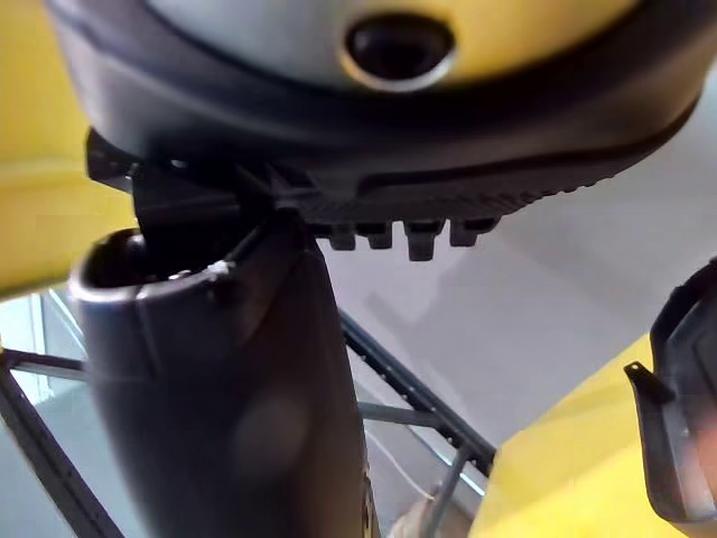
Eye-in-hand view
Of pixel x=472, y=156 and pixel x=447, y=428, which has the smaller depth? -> pixel x=472, y=156
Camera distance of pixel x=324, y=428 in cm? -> 6.8 centimeters
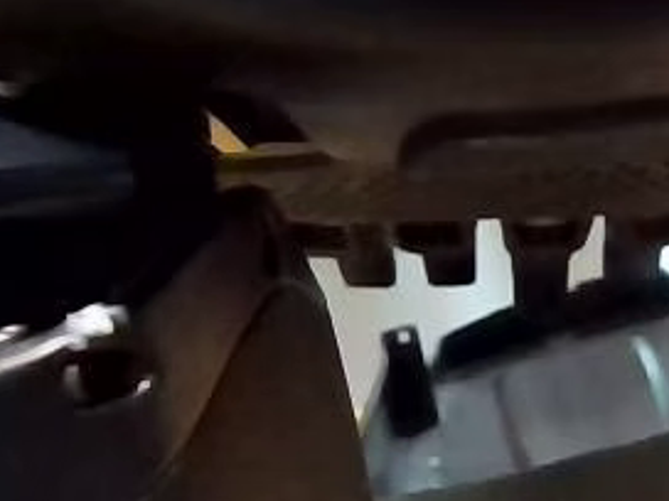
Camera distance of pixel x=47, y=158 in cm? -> 6.0 centimeters
